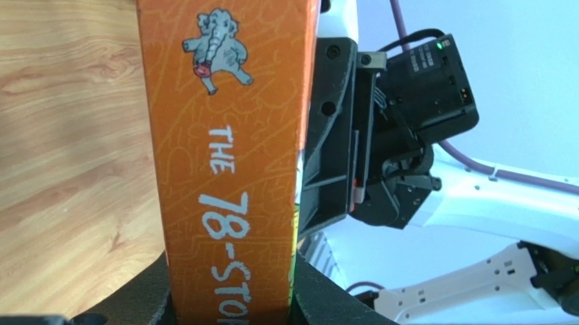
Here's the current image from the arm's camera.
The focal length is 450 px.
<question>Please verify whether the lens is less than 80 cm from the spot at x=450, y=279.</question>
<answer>Yes.</answer>
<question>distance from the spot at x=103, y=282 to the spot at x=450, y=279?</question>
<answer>Approx. 39.4 cm.</answer>
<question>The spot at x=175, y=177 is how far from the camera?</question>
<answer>Approx. 7.4 cm.</answer>
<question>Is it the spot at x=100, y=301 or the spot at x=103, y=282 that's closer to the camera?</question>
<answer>The spot at x=100, y=301.</answer>
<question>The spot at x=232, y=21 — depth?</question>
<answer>Approx. 6.3 cm.</answer>
